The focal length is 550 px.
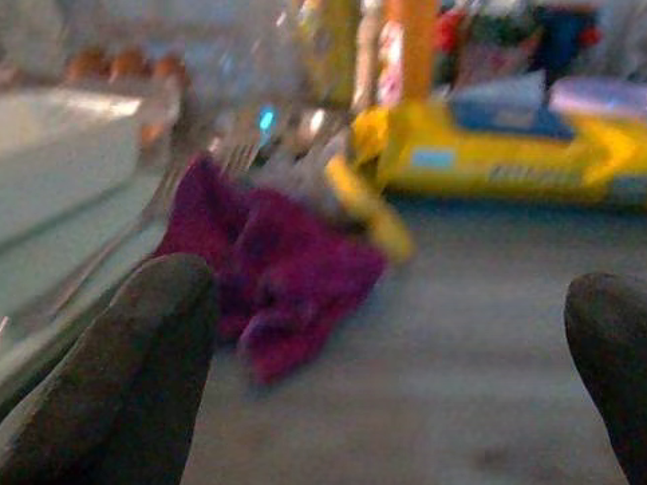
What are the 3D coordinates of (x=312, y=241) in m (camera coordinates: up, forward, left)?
(0.000, 0.275, 0.005)

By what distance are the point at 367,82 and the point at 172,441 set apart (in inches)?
23.14

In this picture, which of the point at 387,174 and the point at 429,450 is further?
the point at 387,174

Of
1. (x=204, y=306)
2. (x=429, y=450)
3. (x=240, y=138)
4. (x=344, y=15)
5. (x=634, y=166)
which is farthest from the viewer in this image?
(x=344, y=15)

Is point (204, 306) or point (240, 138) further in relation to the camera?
point (240, 138)

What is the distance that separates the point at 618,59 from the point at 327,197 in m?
0.469

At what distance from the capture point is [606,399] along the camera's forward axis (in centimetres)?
8.2

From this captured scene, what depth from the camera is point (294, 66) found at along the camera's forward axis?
2.268 feet

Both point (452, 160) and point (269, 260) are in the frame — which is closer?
point (269, 260)

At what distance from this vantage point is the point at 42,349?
0.212 meters

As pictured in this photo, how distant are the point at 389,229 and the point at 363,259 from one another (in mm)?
52

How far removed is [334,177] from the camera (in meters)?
0.355

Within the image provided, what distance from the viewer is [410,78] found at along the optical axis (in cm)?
52.9

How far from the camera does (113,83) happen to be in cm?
55.4

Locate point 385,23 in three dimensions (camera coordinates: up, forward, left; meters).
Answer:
(0.229, 0.568, -0.066)

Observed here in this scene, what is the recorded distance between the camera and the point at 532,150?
0.374 meters

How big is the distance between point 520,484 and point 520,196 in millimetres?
247

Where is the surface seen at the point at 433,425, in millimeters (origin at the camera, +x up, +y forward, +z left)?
(-71, 206, -43)

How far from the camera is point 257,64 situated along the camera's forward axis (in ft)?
2.197

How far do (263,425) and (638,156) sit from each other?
0.321m

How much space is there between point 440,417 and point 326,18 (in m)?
0.536

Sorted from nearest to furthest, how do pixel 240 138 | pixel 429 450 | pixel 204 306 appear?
pixel 204 306, pixel 429 450, pixel 240 138

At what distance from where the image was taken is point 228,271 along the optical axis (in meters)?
0.262
